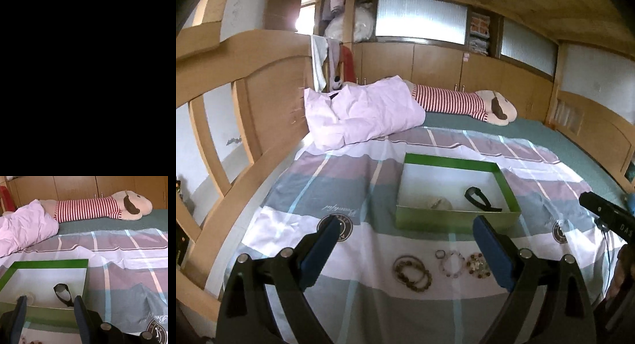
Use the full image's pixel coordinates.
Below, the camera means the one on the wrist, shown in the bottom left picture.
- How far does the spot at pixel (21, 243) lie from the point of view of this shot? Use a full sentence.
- The scene depth at the spot at pixel (21, 243) is 71.1 cm.
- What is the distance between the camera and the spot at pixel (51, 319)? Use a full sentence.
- Along the camera's viewing axis, the spot at pixel (51, 319) is 31.5 cm out.
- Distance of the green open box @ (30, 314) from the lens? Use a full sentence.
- The distance between the lens and the green open box @ (30, 314) is 31.7 cm.
